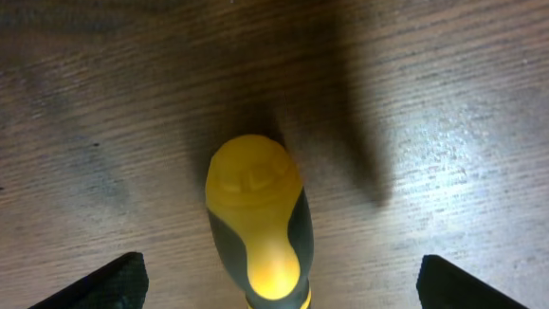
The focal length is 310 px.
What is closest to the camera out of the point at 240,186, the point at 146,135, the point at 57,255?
the point at 240,186

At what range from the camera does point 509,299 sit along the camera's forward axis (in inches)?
2.54

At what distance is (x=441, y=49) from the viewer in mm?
83

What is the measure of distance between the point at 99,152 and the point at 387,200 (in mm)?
101

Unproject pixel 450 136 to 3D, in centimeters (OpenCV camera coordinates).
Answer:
(5.6, -0.6, 9.6)

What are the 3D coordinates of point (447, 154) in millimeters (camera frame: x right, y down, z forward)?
(57, 0, 99)

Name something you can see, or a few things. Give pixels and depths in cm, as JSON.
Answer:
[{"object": "screwdriver", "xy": [254, 206], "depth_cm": 7.9}]

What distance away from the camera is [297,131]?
9.7cm

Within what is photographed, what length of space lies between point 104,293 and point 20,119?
65 millimetres

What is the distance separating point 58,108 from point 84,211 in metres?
0.042

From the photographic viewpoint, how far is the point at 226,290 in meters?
0.136

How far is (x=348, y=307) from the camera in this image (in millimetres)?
140

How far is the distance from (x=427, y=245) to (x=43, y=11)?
0.147 meters

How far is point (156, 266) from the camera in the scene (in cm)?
13.1

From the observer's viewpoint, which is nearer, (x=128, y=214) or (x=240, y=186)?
(x=240, y=186)

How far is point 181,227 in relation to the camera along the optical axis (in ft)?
0.391

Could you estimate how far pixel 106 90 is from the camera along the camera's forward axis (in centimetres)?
9.3

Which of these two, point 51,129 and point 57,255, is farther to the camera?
point 57,255
